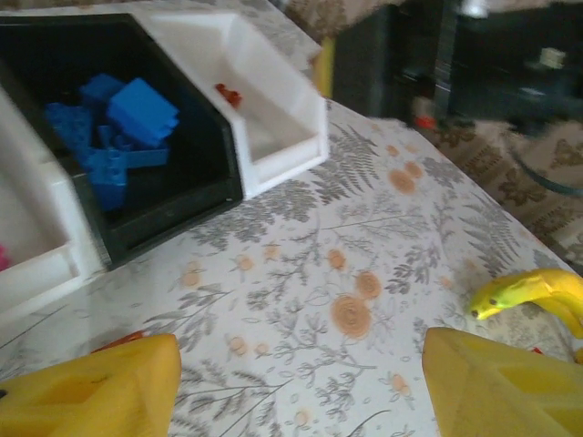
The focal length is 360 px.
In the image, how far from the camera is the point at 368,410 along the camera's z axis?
0.272 m

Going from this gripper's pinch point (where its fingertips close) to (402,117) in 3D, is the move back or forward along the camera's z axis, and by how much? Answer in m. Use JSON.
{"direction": "forward", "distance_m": 0.106}

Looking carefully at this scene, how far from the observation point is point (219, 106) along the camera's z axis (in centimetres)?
27.7

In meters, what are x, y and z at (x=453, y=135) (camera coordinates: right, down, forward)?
(0.259, -0.137, 0.578)

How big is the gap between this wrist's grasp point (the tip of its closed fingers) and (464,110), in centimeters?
16.3

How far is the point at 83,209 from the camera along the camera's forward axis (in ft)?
0.666

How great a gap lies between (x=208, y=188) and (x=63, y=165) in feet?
0.323

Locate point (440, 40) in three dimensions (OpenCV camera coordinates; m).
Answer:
(0.068, -0.084, 0.165)

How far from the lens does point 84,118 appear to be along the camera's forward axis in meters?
0.287

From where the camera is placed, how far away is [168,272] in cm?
27.0

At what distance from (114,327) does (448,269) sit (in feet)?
1.113

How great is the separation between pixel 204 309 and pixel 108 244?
85 mm

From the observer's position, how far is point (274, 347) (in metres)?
0.271

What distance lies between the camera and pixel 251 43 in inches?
14.67

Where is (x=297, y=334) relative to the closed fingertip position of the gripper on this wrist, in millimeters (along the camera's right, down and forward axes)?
(0, 58, 190)

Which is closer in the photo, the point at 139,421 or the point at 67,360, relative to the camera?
the point at 139,421

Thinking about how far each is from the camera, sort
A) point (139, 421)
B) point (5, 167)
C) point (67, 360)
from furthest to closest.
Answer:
point (5, 167)
point (67, 360)
point (139, 421)

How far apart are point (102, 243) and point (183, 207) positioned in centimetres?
6.2

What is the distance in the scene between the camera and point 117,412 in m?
0.064

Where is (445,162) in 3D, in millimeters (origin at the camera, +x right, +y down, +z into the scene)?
(229, -86, 535)

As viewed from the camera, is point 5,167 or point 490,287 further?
point 490,287

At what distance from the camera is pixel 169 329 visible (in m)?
0.247

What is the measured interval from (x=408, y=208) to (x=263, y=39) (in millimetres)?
253

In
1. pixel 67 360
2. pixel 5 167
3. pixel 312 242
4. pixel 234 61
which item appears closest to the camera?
pixel 67 360

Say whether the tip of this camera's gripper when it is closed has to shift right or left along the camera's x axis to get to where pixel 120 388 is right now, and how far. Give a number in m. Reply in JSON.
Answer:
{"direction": "left", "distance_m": 0.034}

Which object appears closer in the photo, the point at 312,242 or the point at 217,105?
the point at 217,105

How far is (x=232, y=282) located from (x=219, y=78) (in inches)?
9.99
